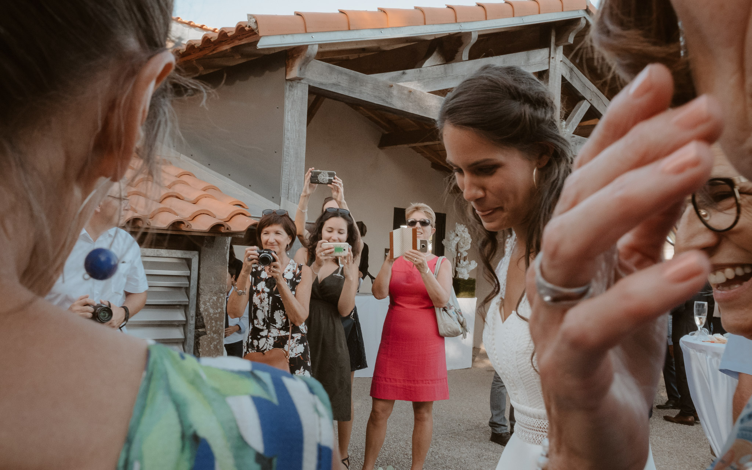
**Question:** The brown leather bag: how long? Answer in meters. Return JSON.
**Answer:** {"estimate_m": 0.28}

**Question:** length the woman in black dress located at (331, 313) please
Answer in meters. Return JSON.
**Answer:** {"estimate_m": 1.69}

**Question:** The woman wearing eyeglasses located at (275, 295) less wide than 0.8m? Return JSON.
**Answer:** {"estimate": true}

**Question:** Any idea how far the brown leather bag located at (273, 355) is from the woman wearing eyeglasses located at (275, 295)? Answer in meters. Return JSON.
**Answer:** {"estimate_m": 0.37}

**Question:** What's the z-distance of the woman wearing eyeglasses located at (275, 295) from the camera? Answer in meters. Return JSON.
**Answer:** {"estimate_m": 4.28}

